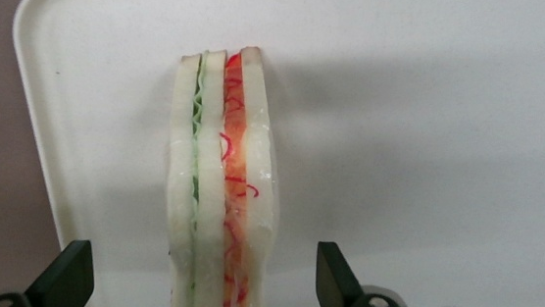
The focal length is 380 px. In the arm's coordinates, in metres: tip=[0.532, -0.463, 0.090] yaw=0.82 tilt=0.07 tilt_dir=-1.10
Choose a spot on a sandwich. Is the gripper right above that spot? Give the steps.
Sandwich: pixel (222, 197)
Where the gripper would land: (207, 246)
Error right in the image: about 0.006 m
Error up in the image: about 0.020 m
Image right, in the arm's axes = (cos(yaw), sin(yaw)) = (cos(0.82), sin(0.82)) = (0.682, 0.731)
Image up, in the arm's axes = (-sin(yaw), cos(yaw)) = (-0.731, 0.682)
Move = error right * image right + error up * image up = 0.006 * (0.682, 0.731) + 0.020 * (-0.731, 0.682) = (-0.011, 0.018) m
Target = tip + move = (0.532, -0.463) + (-0.011, 0.018) = (0.521, -0.445) m
Length of the move = sqrt((-0.011)^2 + 0.018^2) = 0.021 m
Lined up (within 0.02 m)? 0.021 >= 0.02, so no
